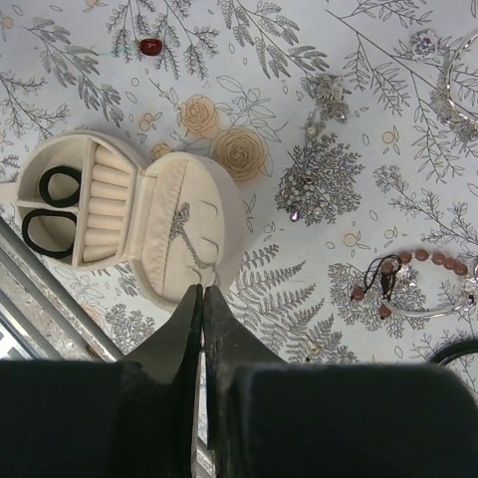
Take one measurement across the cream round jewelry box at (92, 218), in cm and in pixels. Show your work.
Actual size ~ 9.6 cm
Edges: (71, 267), (125, 144)
Size in pixels = sqrt((125 - 71)**2 + (267 - 144)**2) = 134 px
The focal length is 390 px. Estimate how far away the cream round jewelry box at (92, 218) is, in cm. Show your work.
Depth = focal length * actual size / size in pixels = 390 * 9.6 / 134 = 27.9 cm
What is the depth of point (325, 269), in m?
0.279
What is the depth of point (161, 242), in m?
0.263
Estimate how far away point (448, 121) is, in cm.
24.7
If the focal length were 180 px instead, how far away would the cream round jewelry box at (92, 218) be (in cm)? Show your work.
Depth = focal length * actual size / size in pixels = 180 * 9.6 / 134 = 12.9 cm
